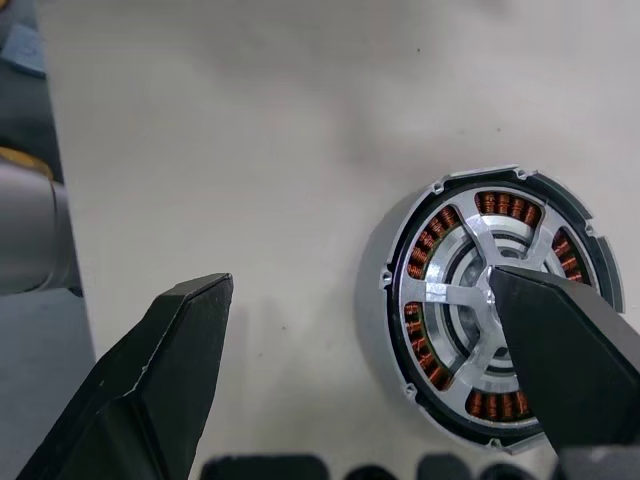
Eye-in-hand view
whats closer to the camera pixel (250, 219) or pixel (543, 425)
pixel (543, 425)

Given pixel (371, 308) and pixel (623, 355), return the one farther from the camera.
pixel (371, 308)

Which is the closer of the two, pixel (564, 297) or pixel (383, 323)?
pixel (564, 297)

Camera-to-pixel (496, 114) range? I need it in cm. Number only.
17.7

